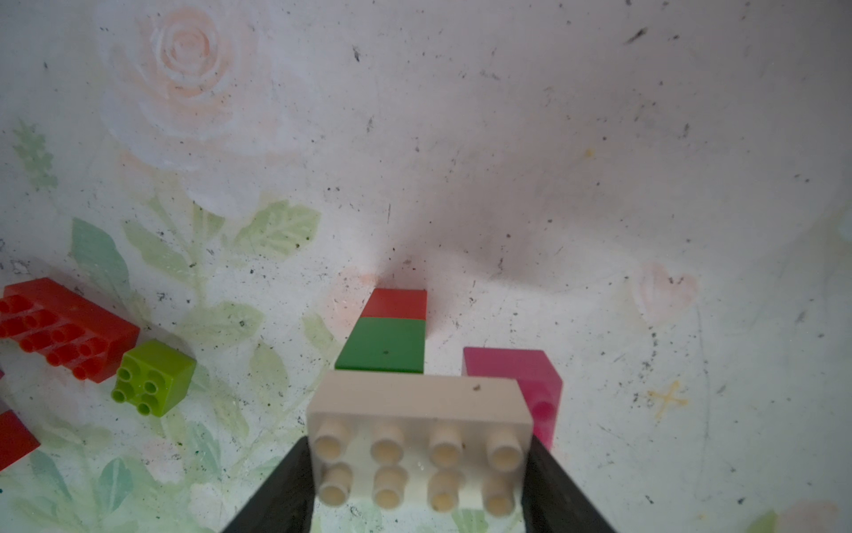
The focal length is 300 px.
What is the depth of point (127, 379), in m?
0.182
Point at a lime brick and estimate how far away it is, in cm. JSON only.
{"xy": [386, 345], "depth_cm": 12.4}
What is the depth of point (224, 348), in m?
0.198
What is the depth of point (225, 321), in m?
0.193
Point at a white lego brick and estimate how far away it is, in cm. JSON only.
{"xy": [457, 423], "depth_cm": 8.0}
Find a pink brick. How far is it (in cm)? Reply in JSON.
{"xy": [542, 402], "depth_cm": 10.7}
